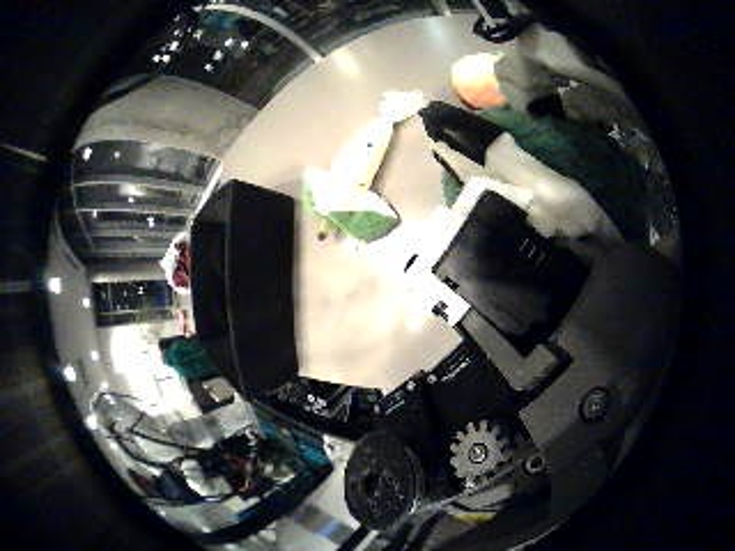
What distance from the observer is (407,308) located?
232 mm

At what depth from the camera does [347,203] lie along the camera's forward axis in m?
0.223

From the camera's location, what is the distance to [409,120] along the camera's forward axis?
8.53 inches

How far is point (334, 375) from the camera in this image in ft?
0.983

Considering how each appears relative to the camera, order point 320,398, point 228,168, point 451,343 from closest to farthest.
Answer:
point 451,343 → point 320,398 → point 228,168

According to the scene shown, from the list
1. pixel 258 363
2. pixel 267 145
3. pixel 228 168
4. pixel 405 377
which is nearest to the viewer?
pixel 405 377

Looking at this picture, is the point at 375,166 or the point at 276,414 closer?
the point at 375,166

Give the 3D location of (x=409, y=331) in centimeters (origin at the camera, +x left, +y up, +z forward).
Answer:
(-6.4, -8.4, 23.0)

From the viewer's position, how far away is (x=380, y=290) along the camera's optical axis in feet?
0.827

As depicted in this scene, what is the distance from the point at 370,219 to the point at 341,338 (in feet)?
0.671

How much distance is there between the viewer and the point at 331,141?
291 mm

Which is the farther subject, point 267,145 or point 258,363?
point 267,145

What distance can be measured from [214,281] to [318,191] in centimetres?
51.0

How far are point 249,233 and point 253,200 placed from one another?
57 millimetres

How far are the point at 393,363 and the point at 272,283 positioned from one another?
0.825 ft

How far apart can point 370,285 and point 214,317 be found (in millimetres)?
569

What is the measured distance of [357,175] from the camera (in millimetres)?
215

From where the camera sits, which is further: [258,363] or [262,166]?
[262,166]

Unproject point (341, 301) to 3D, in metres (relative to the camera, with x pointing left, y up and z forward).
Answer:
(0.039, -0.051, 0.287)

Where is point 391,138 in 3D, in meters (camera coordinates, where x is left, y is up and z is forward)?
(-0.044, 0.216, 0.234)

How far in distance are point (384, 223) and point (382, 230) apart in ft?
0.036

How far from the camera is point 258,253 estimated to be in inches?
10.51

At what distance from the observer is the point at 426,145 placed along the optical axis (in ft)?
0.686
